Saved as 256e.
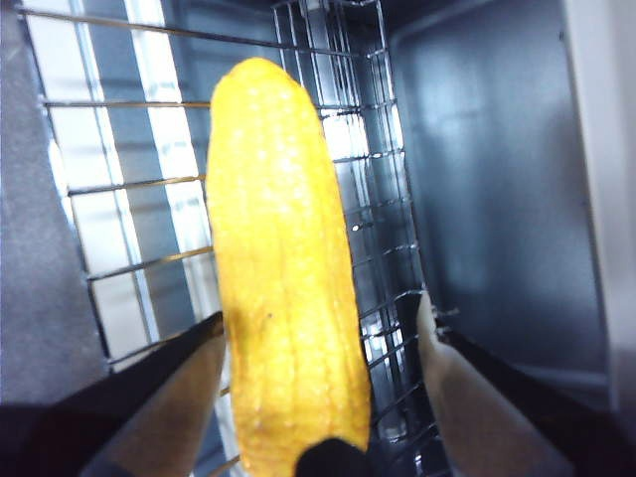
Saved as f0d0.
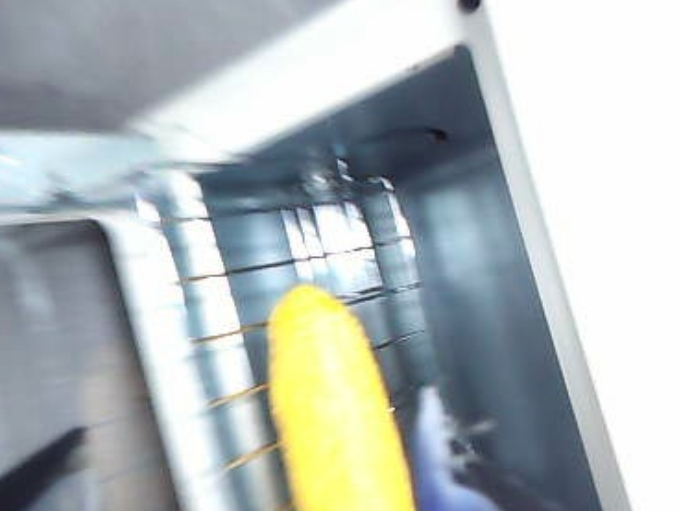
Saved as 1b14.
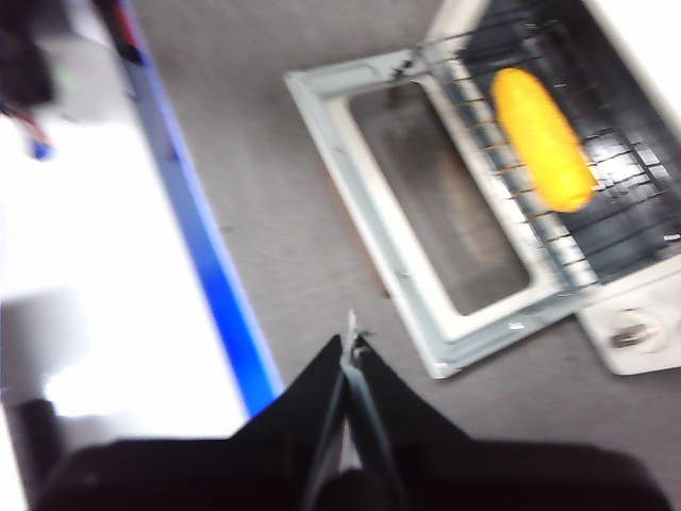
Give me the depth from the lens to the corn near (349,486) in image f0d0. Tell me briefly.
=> Close to 30.5 cm.
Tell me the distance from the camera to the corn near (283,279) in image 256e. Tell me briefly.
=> 12.7 cm or so.
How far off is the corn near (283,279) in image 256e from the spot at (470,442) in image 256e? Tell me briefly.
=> 6.2 cm
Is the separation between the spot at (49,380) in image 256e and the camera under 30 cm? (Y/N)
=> Y
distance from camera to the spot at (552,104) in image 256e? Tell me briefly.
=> Looks like 23.7 cm.
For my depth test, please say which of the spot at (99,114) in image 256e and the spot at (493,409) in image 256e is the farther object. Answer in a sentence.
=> The spot at (99,114) in image 256e is further away.
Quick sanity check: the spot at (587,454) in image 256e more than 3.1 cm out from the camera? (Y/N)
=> Y
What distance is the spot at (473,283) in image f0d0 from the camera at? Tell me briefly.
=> 48.5 cm.
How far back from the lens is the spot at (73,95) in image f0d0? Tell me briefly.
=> Roughly 36.6 cm.
